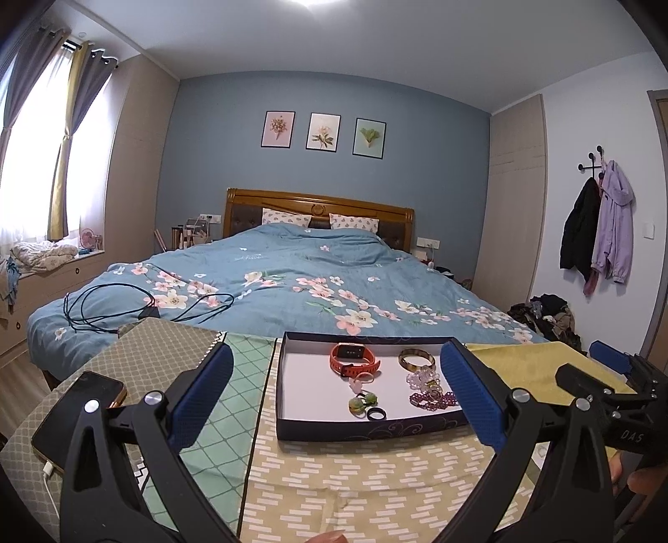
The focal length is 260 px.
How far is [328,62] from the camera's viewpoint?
187.1 cm

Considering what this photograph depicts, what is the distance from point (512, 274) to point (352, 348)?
7.262 ft

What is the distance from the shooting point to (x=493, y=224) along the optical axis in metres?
2.28

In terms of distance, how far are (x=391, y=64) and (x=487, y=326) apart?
7.577ft

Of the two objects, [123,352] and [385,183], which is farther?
[385,183]

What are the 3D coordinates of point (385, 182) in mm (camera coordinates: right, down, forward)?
(471, -840, 2361)

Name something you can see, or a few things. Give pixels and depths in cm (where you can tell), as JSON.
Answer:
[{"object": "brown bangle", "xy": [417, 359]}, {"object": "orange watch", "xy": [353, 356], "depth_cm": 37.8}, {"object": "shallow dark box", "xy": [368, 430], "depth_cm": 21.5}]

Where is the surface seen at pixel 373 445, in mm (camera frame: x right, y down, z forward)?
(38, 177, 214)

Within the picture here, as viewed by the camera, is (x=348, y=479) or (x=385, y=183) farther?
(x=385, y=183)

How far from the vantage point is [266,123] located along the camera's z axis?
218.9cm

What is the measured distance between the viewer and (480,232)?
2492 mm

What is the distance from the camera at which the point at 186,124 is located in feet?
6.98

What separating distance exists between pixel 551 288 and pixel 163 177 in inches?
150.44

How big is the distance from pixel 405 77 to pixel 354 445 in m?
2.80

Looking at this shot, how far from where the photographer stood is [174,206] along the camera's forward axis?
231.7 centimetres

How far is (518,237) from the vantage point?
6.162 ft

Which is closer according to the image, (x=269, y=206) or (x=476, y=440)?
(x=476, y=440)

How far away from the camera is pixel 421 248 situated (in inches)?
98.74
